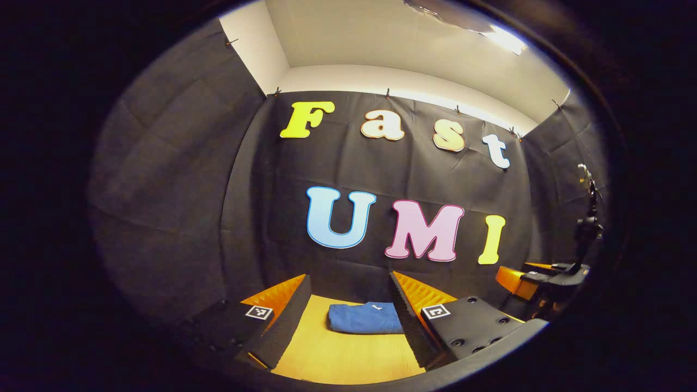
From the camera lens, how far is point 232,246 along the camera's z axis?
0.731 meters

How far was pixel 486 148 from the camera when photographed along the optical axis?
70.3 centimetres

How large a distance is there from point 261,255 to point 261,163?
53.9cm

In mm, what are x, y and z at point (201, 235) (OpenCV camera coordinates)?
(-743, 201, 630)

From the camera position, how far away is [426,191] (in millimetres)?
718

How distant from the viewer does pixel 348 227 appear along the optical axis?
0.737 m

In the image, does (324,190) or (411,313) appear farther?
(324,190)

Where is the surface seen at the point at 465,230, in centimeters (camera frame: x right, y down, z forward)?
(54.5, 15.9, 66.7)

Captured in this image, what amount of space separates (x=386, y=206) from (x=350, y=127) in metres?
0.471

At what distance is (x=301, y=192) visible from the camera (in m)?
0.771

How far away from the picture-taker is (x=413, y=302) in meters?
0.085

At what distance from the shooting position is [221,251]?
0.713 metres

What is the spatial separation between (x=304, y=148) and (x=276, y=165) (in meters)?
0.169

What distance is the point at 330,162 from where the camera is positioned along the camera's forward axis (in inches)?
30.50

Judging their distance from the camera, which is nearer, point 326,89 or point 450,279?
point 450,279

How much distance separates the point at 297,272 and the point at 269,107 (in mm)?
1107

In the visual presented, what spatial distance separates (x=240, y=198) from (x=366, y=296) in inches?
32.74

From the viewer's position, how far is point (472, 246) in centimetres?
65.2

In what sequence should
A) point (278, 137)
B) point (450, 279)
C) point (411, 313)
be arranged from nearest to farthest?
point (411, 313) < point (450, 279) < point (278, 137)

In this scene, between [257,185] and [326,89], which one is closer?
[257,185]

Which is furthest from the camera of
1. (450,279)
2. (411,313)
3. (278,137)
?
(278,137)

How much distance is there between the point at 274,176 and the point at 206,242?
554 mm

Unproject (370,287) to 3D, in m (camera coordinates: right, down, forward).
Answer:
(0.101, 0.455, 0.704)
